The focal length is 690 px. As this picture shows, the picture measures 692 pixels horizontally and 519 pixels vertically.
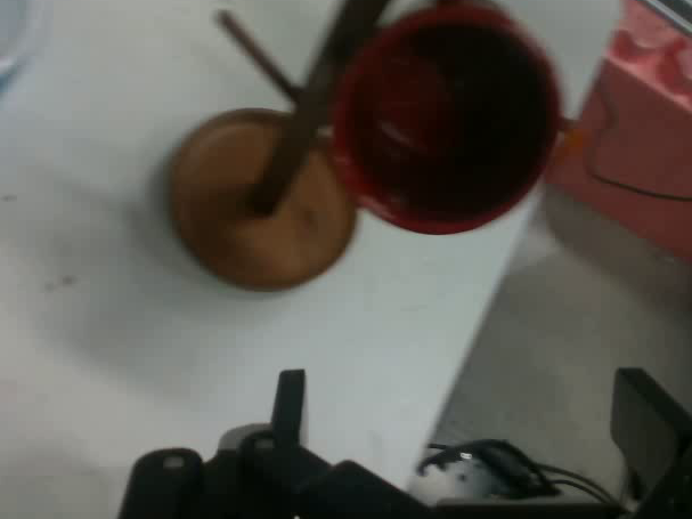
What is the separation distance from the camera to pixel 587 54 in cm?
69.3

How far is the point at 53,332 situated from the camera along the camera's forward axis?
0.44 metres

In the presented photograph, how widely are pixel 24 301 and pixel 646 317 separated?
124.4 cm

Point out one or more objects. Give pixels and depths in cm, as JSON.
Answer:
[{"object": "wooden mug tree", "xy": [260, 205], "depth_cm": 49.8}, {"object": "red mug", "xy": [446, 118], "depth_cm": 35.8}]

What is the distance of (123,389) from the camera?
0.44 meters

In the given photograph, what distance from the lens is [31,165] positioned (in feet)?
1.56

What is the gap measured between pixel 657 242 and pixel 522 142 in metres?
1.21

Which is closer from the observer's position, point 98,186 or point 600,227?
point 98,186

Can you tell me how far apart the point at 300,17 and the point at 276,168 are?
8.35 inches

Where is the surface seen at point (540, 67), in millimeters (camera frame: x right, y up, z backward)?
(77, 76, -275)

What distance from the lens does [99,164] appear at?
1.610ft

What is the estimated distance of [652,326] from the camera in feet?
4.55

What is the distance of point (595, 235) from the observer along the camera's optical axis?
4.637 ft

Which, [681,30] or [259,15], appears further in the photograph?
[681,30]

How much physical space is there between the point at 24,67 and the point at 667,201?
114.5 centimetres

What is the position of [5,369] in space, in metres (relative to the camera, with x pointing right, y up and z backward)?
(-0.209, -0.067, -0.427)

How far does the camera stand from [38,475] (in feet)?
1.35

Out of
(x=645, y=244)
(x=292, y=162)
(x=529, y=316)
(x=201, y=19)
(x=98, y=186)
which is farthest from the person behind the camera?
(x=645, y=244)
